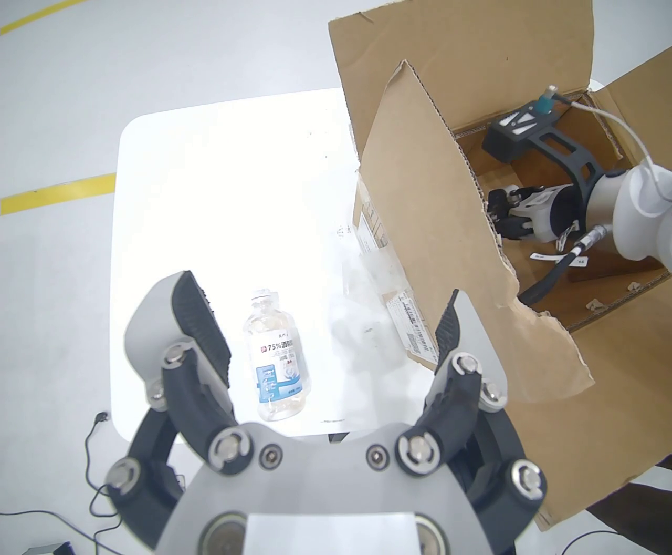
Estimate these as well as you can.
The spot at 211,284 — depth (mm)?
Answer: I'd say 419 millimetres.
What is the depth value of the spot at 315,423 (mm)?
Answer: It's 382 millimetres away.
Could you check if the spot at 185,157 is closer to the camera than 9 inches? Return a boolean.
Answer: False
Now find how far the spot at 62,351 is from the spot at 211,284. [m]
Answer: About 1.178 metres apart.
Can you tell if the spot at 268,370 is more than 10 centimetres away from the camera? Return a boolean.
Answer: True
